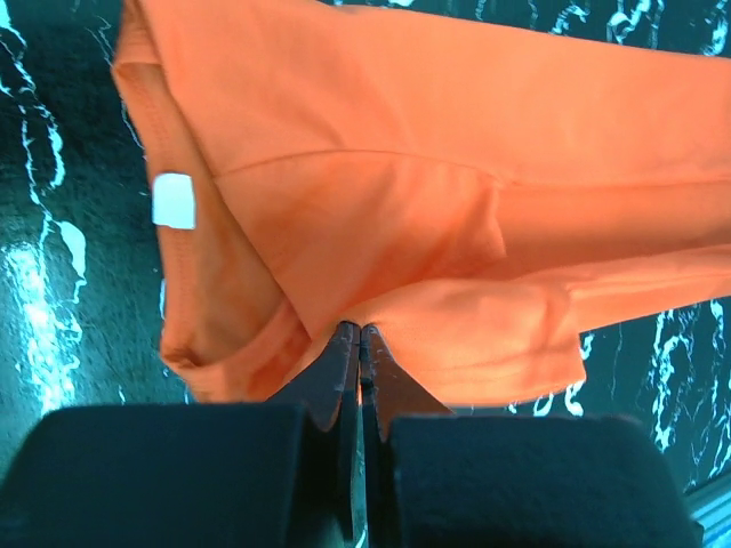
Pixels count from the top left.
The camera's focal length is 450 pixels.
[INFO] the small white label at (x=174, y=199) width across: 1.9 centimeters.
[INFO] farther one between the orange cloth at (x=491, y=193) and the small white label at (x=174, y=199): The orange cloth.
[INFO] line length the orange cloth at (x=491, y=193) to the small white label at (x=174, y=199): 19.5 centimeters.
